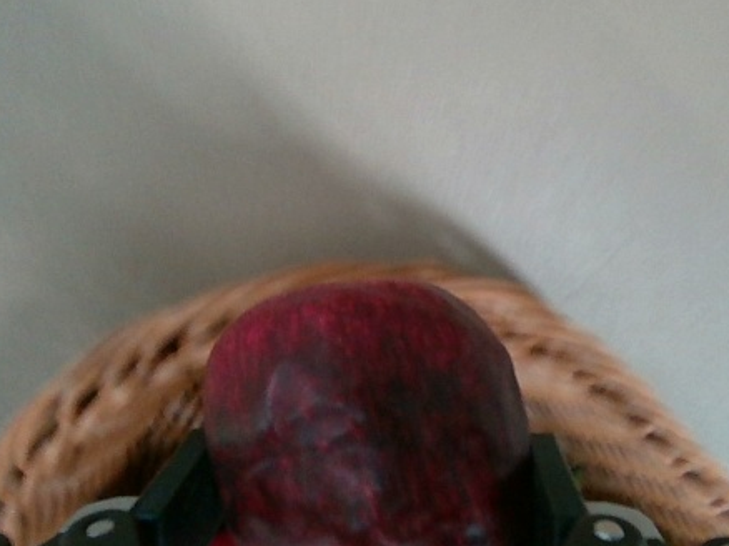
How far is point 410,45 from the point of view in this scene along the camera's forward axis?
0.713 feet

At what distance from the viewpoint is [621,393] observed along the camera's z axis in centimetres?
20.7

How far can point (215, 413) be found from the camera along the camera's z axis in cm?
13.9

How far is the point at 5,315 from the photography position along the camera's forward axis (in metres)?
0.238

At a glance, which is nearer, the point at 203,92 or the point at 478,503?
the point at 478,503

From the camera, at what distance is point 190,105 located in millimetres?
218

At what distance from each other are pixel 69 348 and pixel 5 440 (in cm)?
6.7

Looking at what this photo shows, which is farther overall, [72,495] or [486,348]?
[72,495]

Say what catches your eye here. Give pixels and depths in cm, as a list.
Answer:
- dark red apple (360, 413): 12.4 cm

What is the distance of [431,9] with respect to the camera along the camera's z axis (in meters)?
0.214

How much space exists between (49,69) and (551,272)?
191 mm

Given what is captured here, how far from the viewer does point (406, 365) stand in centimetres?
12.8

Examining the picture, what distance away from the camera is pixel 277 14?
8.30 inches

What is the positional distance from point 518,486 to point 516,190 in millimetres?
131

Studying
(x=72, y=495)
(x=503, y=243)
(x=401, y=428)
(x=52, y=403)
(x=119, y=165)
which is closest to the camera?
(x=401, y=428)

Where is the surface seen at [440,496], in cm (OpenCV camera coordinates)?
(1.5, 4.2, 12.4)

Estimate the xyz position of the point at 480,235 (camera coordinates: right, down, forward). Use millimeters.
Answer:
(44, -14, 242)

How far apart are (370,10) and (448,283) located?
0.095 meters
